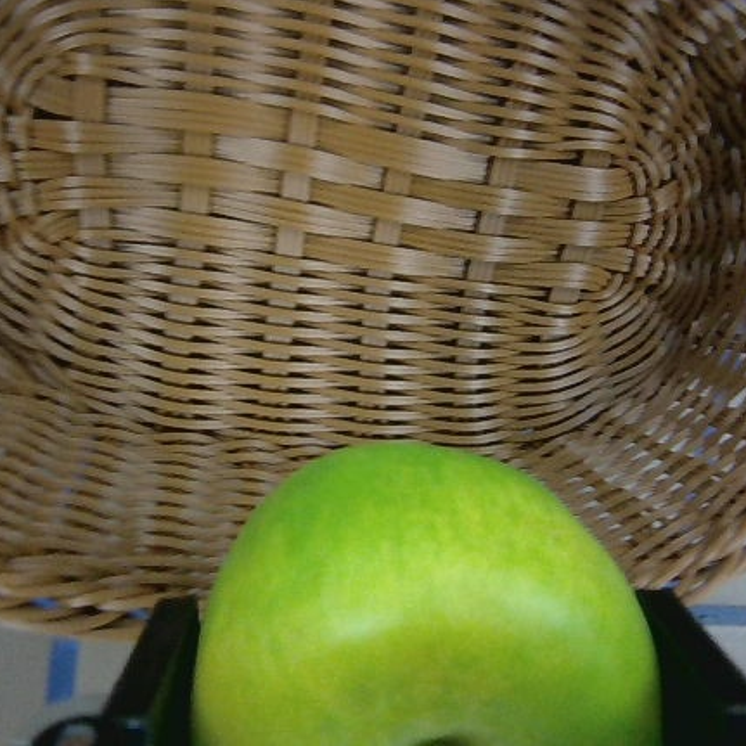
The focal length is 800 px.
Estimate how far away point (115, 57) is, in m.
0.231
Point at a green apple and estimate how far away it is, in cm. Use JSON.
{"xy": [411, 598], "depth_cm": 13.5}
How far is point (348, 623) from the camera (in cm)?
13.2
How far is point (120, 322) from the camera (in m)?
0.250
